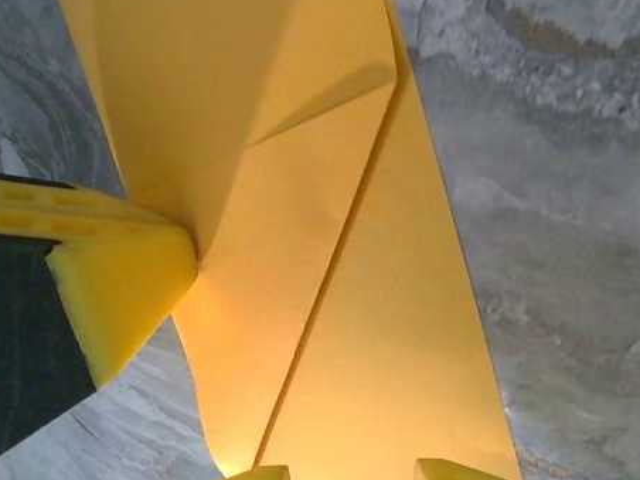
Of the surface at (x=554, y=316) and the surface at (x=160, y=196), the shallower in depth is the surface at (x=554, y=316).
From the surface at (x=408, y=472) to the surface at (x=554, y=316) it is 2.1 inches.
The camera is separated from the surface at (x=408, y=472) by 4.8 inches.
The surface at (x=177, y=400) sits 7.1 inches from the camera.
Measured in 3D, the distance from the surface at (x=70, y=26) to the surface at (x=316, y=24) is 3.5 inches.
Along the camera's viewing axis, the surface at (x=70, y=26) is 6.3 inches out.
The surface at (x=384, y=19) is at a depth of 3.8 inches.
